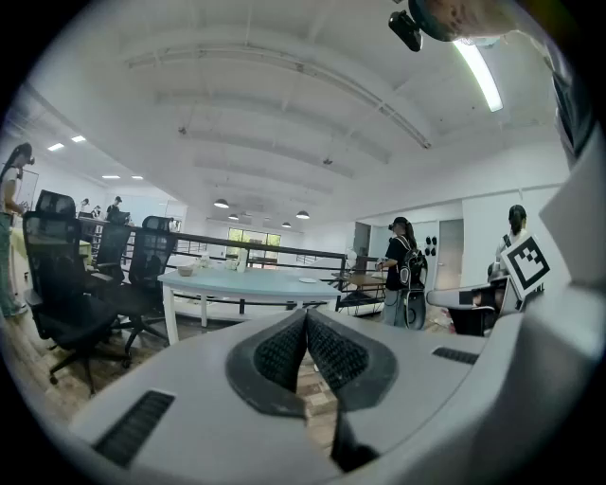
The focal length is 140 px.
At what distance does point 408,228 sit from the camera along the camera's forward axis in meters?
1.49

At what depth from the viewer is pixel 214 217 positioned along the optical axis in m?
5.64

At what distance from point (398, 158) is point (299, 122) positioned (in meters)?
2.50

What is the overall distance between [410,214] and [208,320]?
5.09 m

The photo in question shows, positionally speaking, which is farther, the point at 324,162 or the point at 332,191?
the point at 332,191

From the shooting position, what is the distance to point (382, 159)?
308.4 cm

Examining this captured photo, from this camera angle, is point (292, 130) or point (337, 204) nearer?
point (292, 130)

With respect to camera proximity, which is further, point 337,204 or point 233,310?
point 337,204

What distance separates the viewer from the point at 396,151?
2.82 m

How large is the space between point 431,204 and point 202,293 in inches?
140.76

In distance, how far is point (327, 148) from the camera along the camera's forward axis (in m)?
3.35

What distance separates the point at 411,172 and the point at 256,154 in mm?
4218

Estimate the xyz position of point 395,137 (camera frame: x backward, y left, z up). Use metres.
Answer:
(-2.404, -1.992, 2.255)

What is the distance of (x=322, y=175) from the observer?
4.61 metres

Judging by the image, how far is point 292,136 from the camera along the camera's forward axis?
3.10 m

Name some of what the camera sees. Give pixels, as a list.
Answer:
- long ceiling lamp (479, 70)

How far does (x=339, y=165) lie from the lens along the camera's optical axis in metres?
4.06

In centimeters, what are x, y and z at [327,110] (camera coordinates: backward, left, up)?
(-217.7, -44.5, 253.0)
